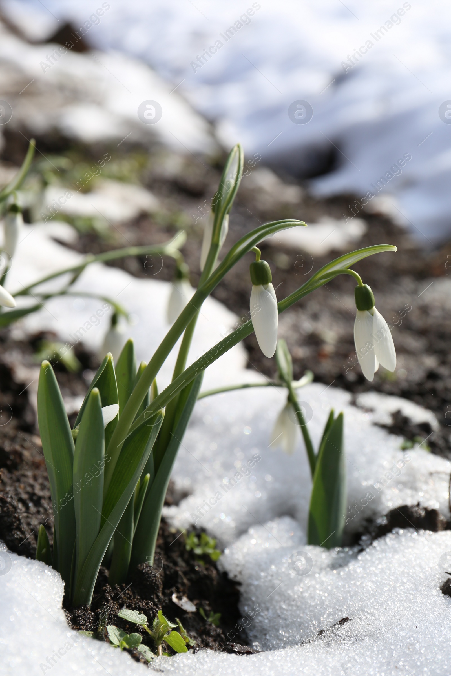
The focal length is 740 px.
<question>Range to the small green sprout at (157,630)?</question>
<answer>19.0 cm</answer>
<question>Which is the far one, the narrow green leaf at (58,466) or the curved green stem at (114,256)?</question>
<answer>the curved green stem</answer>
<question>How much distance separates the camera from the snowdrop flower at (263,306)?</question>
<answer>17.0 cm</answer>
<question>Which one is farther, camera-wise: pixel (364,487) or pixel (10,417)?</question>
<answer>pixel (10,417)</answer>
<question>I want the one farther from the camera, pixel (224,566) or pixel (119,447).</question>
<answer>pixel (224,566)</answer>
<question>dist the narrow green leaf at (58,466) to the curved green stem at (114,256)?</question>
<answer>10.3 cm</answer>
